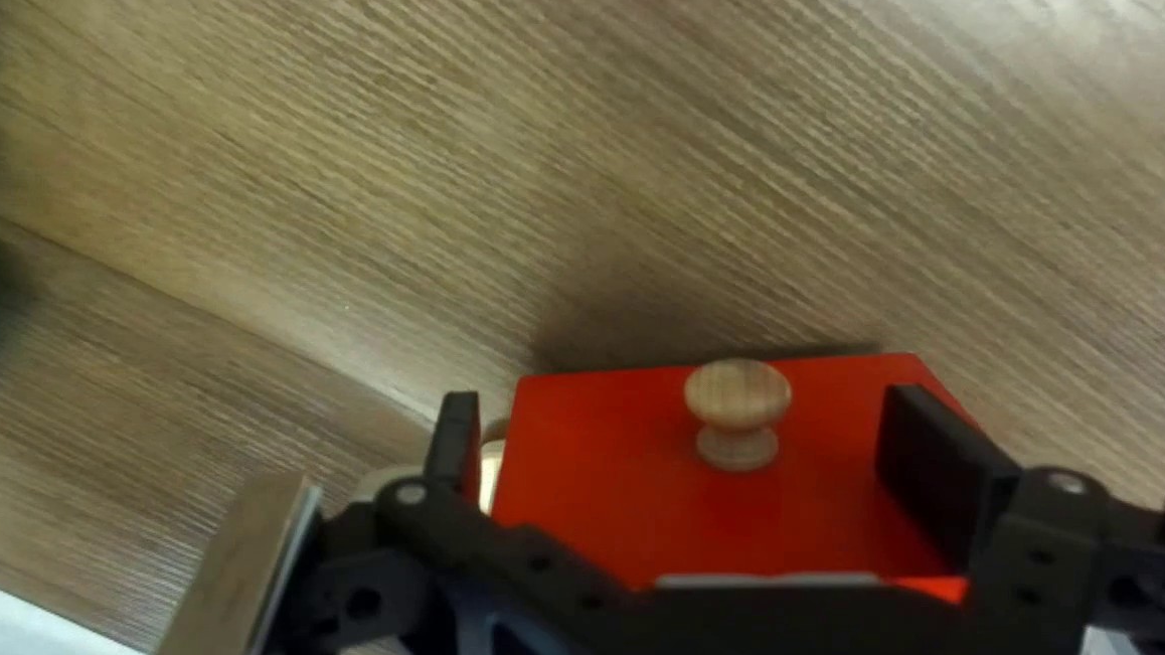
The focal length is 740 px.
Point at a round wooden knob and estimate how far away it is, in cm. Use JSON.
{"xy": [734, 390], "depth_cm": 17.7}
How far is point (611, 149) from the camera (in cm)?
20.5
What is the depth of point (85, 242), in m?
0.229
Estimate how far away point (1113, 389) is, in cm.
22.4
